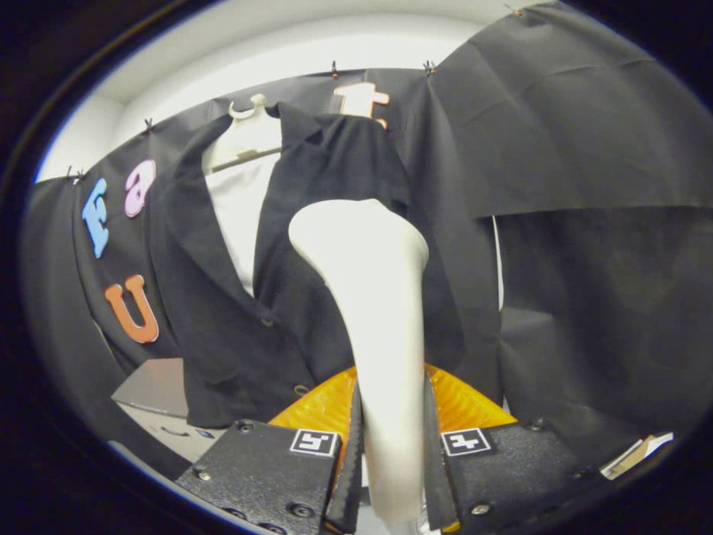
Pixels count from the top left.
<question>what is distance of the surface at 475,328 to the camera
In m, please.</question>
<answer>0.832 m</answer>
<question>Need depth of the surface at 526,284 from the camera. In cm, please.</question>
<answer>71.5 cm</answer>
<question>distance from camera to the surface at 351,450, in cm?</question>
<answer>6.3 cm</answer>
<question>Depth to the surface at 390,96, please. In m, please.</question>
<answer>0.770 m</answer>
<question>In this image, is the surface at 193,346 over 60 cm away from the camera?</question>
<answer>No</answer>
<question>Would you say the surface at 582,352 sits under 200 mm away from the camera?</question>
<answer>No</answer>
